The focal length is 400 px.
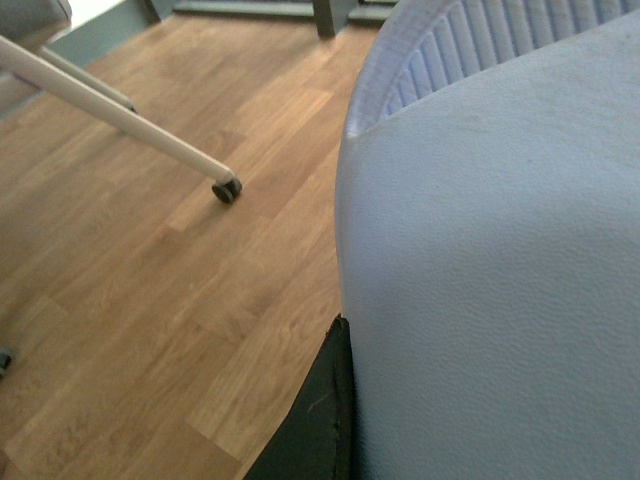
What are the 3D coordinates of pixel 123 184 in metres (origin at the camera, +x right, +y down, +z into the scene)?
(-0.465, -0.146, 0.945)

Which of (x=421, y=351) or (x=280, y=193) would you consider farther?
(x=280, y=193)

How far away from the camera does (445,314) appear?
0.07 m

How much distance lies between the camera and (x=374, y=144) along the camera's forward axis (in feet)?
0.28

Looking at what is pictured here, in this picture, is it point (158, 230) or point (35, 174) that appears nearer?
point (158, 230)

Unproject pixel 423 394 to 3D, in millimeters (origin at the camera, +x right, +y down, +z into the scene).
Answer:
(17, 24, 65)

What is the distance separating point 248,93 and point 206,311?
0.69 metres

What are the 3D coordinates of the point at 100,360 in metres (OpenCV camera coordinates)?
(-0.358, 0.188, 0.649)

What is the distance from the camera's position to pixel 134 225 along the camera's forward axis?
840 millimetres

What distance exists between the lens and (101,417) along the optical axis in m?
0.57

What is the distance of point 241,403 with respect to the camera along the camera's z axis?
544mm

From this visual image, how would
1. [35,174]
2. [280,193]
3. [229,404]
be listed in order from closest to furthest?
1. [229,404]
2. [280,193]
3. [35,174]

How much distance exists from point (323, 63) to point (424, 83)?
3.746 ft

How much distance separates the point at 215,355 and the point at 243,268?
0.16 metres

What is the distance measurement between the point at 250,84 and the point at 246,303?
2.447 ft

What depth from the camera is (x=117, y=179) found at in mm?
963

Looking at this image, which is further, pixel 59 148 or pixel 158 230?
pixel 59 148

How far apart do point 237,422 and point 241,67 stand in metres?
1.06

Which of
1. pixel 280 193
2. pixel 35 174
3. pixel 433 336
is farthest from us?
pixel 35 174

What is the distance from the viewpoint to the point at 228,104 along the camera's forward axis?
1.08m

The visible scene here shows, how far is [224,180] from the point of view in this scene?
0.77m

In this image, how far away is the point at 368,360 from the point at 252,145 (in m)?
0.91

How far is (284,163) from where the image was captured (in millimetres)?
856
